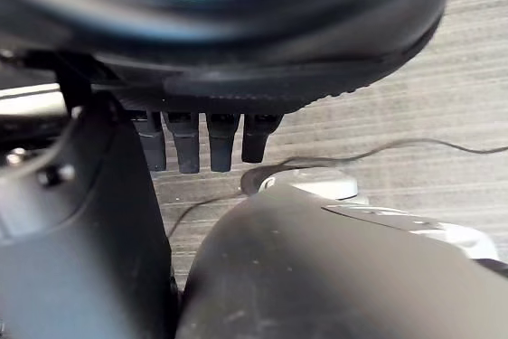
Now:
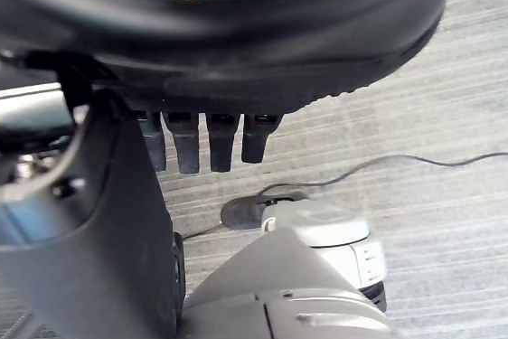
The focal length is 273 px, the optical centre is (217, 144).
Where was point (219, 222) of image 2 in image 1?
[238, 189]
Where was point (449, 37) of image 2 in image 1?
[491, 15]
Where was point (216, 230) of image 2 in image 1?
[235, 196]
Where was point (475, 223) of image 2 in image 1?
[499, 208]
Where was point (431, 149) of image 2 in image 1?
[462, 130]
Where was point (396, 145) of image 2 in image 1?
[425, 124]
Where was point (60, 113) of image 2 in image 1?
moved
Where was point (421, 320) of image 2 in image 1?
hidden
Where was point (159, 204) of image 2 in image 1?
on the gripper
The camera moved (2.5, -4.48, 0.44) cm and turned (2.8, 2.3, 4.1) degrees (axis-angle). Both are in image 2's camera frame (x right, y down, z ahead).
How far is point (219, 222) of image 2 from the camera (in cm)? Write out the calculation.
In image 1: (238, 189)
Lens distortion: small
With the camera's turn undone = (238, 189) rotated by (-2.8, -2.3, -4.1) degrees = (231, 201)
Parallax in y = 201 - 222 = -21 px
Pixels from centre = 201 - 144 = 57 px
Depth = (focal length × move down - pixels from centre × move ahead) / parallax = (273 × (-4.48) - 57 × 0.44) / (-21) = (-1223.04 - 25.08) / (-21) = -1248.12 / (-21) = 59.4 cm
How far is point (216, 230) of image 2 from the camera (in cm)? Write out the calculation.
In image 1: (235, 196)
Lens distortion: small
With the camera's turn undone = (235, 196) rotated by (-2.8, -2.3, -4.1) degrees = (228, 209)
Parallax in y = 209 - 230 = -21 px
Pixels from centre = 209 - 144 = 65 px
Depth = (focal length × move down - pixels from centre × move ahead) / parallax = (273 × (-4.48) - 65 × 0.44) / (-21) = (-1223.04 - 28.6) / (-21) = -1251.64 / (-21) = 59.6 cm
